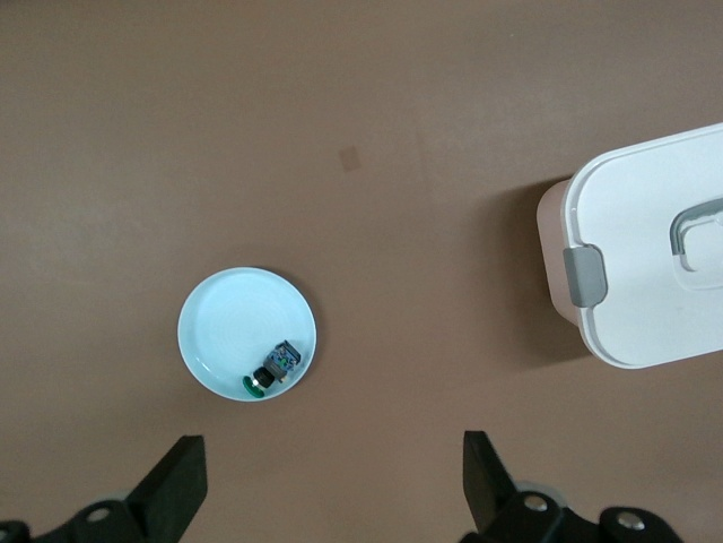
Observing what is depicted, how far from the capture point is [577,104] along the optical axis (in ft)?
1.896

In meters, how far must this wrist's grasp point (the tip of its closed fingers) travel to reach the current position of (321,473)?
0.526

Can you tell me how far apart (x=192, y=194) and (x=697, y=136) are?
1.906 feet

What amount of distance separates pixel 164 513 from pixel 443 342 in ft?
1.722

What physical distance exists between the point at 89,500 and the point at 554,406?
0.689 meters

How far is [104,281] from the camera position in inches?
23.08

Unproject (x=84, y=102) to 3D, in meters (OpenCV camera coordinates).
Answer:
(-0.359, -0.222, 0.553)

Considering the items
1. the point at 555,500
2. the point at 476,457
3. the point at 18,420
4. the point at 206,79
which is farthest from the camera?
the point at 18,420

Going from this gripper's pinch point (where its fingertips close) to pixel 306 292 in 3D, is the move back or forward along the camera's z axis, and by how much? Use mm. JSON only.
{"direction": "forward", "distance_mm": 435}

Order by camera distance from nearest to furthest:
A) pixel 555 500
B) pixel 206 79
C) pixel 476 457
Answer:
pixel 555 500, pixel 476 457, pixel 206 79

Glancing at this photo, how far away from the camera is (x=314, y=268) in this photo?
595 millimetres

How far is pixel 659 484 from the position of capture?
661 mm

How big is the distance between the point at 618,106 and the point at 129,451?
2.720ft

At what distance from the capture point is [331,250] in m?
0.592

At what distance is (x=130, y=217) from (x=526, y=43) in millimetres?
568

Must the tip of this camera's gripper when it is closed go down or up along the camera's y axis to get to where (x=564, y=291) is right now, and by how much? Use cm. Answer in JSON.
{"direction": "up", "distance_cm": 4.5}

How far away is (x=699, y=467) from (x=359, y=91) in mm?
744

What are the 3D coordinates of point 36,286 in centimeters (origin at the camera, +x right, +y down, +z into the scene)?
(-44.2, 1.4, 58.4)

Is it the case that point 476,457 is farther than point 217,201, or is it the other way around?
point 217,201

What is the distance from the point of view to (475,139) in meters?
0.579

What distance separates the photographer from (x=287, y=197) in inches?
22.83

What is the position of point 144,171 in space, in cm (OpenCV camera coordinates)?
(-28.9, -13.7, 56.8)

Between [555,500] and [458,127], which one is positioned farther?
[458,127]

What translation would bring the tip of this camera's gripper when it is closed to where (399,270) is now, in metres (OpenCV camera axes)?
(0.057, -0.070, 0.435)

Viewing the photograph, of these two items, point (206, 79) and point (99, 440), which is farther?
point (99, 440)

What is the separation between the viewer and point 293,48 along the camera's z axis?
554 mm

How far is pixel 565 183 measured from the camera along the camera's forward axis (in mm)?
503
